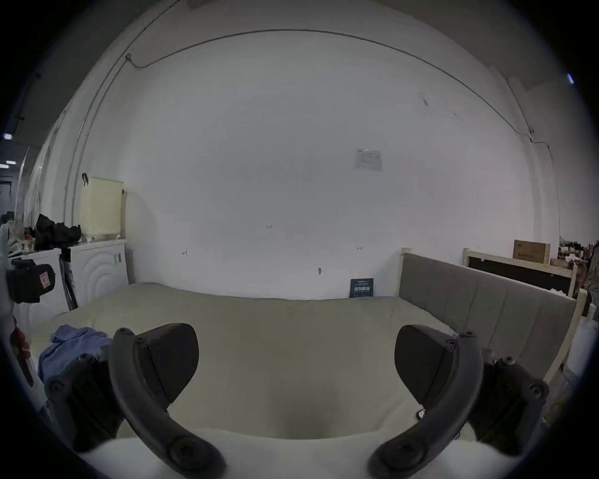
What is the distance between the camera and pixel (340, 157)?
44.0 inches

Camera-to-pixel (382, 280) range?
46.5 inches

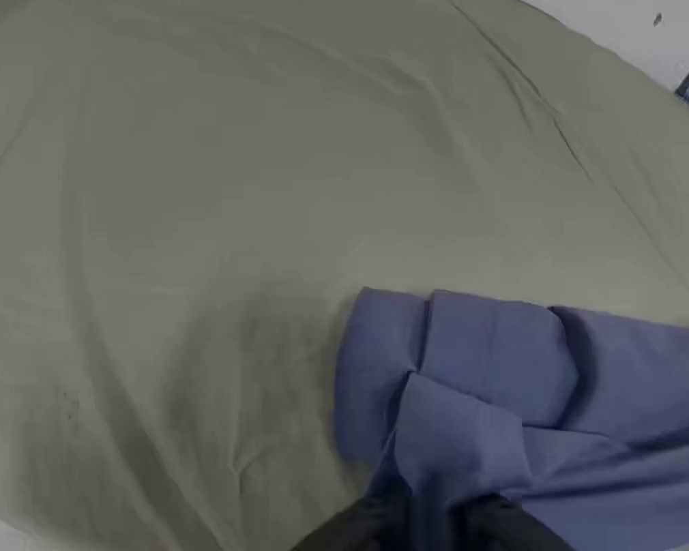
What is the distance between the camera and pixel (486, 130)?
9.4 inches

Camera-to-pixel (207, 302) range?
5.4 inches

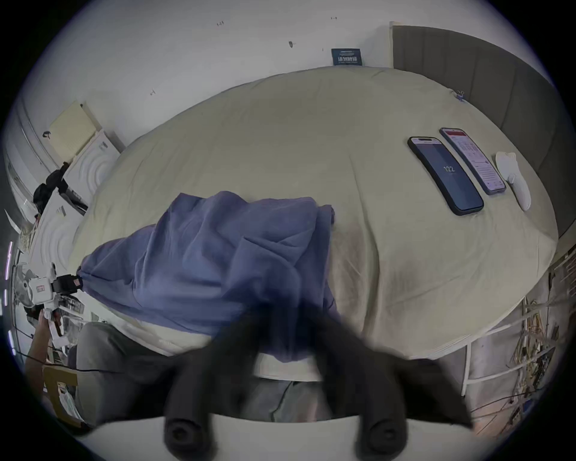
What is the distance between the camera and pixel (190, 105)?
32.6 inches

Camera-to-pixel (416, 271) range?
5.0 inches

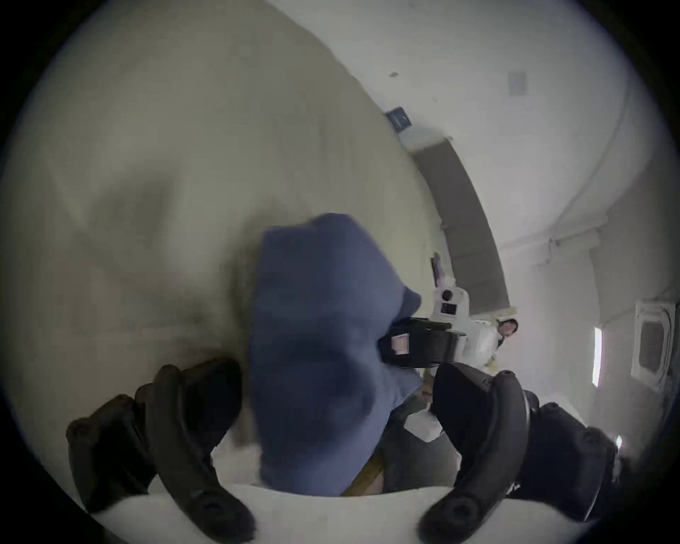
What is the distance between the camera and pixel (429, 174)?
42.3 inches

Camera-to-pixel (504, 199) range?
74.5 inches

